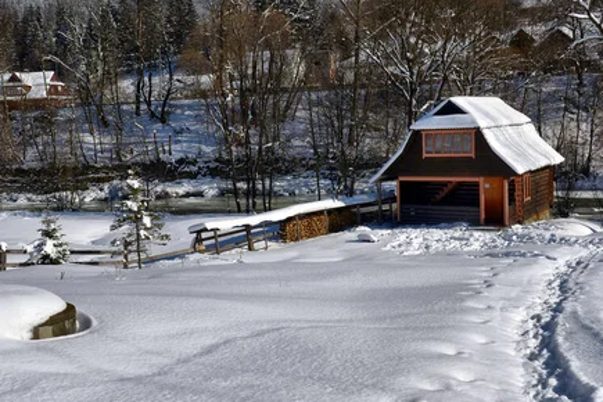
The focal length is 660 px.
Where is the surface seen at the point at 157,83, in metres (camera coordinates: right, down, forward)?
(-15.62, -12.69, 70.97)

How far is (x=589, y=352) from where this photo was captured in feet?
25.6

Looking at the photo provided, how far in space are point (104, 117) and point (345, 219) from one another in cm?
3262

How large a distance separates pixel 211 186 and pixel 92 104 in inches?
718

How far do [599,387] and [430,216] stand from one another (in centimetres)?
2036

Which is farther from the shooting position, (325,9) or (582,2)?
(325,9)

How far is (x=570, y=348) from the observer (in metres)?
8.03

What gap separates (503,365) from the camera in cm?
754

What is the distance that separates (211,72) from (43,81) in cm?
3946

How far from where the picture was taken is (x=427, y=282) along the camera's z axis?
40.8 feet

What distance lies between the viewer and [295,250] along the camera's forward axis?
68.3ft

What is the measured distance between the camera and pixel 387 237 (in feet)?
73.5

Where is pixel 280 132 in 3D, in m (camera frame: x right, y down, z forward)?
(-1.70, -5.58, 53.60)

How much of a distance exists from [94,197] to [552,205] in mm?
28043

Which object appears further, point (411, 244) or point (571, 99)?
point (571, 99)

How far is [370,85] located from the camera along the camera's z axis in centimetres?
4219

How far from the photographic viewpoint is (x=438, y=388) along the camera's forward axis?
6.48 metres

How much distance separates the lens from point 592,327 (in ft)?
29.1

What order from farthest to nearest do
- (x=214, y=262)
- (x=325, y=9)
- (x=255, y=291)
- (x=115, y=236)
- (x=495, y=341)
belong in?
(x=325, y=9), (x=115, y=236), (x=214, y=262), (x=255, y=291), (x=495, y=341)

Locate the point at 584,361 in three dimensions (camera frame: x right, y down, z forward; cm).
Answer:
(315, 178, 748)

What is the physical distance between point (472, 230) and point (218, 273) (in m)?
13.0

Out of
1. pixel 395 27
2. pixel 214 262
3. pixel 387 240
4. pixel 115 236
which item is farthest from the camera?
pixel 395 27

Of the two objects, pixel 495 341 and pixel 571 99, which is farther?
pixel 571 99
